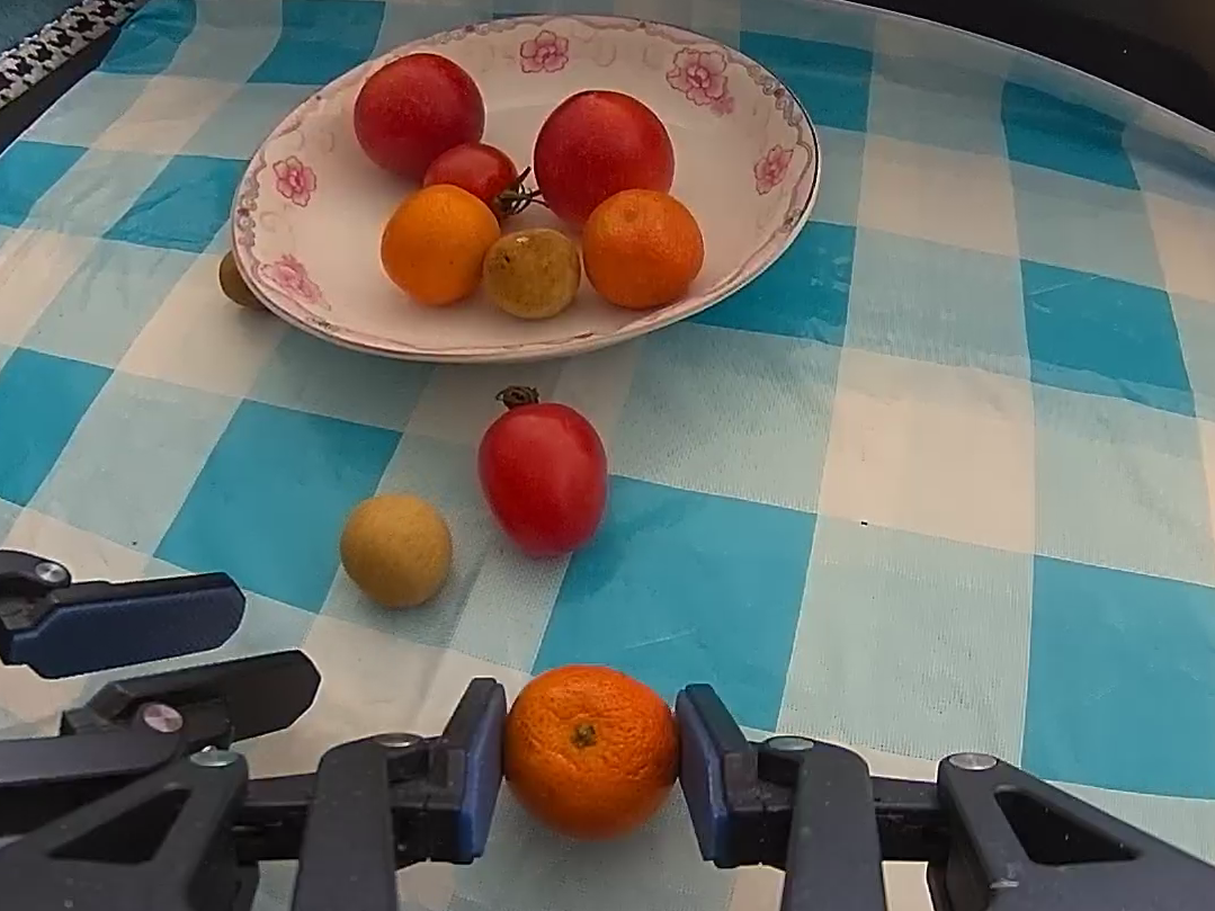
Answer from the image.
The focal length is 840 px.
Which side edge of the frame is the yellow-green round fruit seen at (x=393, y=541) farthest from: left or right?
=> right
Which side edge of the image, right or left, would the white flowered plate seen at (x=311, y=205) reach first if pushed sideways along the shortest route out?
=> left
